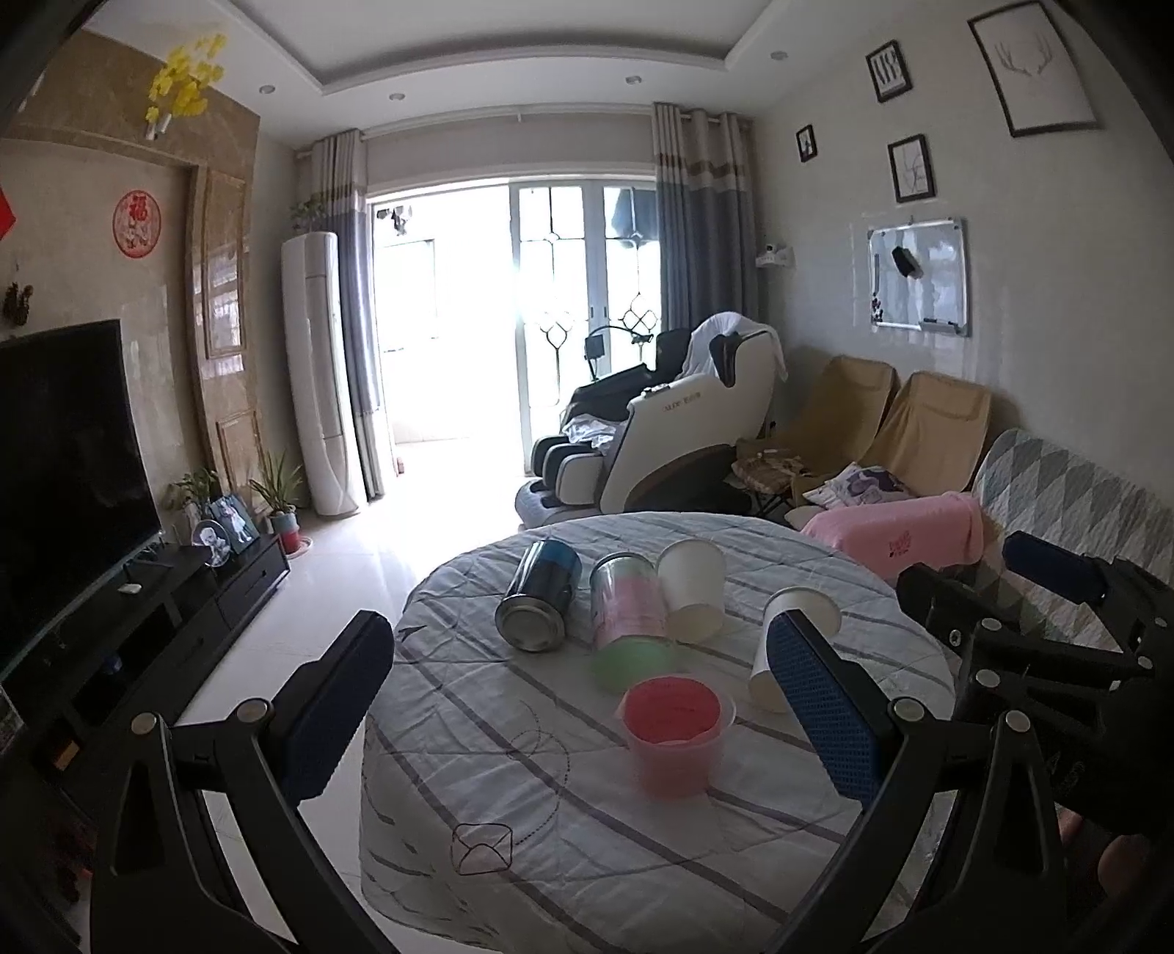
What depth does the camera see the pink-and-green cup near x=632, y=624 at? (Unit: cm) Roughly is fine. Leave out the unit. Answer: 33
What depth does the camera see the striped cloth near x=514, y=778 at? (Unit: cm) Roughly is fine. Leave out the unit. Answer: 25
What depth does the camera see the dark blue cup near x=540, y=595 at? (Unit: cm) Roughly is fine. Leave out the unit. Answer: 38
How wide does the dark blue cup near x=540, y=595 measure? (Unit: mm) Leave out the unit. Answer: 59
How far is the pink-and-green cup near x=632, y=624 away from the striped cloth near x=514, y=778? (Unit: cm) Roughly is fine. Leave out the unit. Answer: 14
